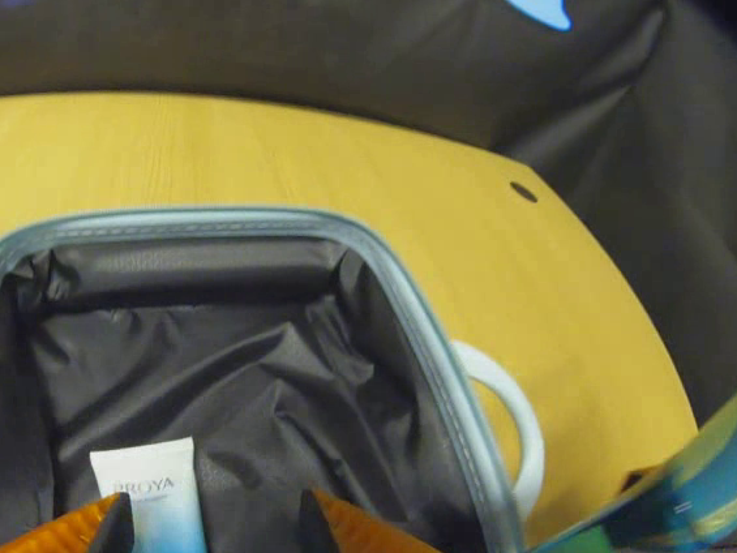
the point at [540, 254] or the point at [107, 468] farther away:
the point at [540, 254]
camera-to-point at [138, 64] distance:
42 cm
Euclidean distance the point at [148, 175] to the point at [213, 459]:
29 cm
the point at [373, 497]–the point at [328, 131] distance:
49 cm
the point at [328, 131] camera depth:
53 cm
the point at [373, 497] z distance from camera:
20 cm
